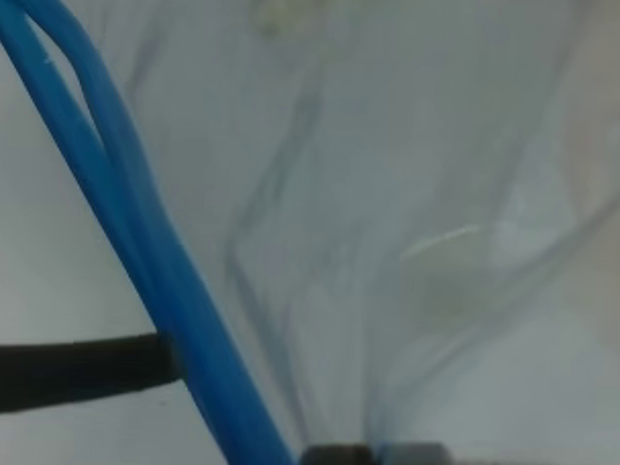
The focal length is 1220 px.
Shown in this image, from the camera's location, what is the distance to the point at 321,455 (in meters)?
0.11

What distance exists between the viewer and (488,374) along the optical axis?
1.047ft

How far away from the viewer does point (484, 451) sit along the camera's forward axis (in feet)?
1.06

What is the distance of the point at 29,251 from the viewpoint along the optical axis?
1.512 ft

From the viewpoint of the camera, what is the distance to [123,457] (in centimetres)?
42.3

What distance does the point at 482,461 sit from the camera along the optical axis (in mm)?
324

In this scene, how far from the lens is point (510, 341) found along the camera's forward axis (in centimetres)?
31.5

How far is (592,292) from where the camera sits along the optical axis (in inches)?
11.89
